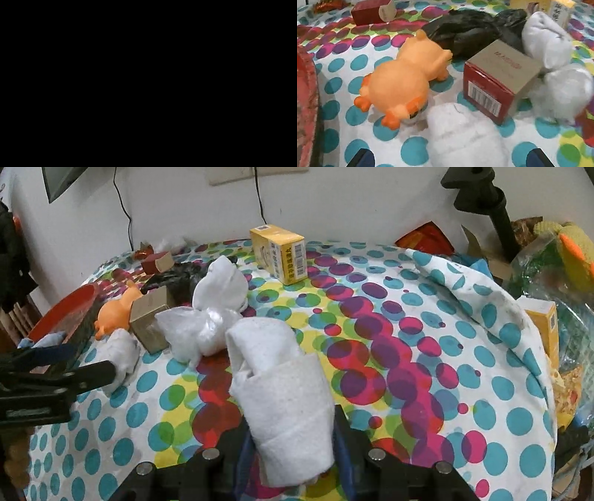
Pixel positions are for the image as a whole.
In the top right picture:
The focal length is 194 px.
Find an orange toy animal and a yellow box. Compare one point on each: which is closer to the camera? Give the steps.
Orange toy animal: at (404, 77), depth ≈ 13.7 cm
Yellow box: at (542, 1), depth ≈ 20.6 cm
Comparison: 13.7 < 20.6
Answer: orange toy animal
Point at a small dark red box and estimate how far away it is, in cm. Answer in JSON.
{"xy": [373, 9], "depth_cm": 23.5}
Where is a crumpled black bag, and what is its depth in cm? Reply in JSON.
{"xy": [470, 30], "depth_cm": 17.6}
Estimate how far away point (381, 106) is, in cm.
13.5
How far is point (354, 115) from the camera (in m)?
0.164
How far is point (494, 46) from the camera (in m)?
0.147
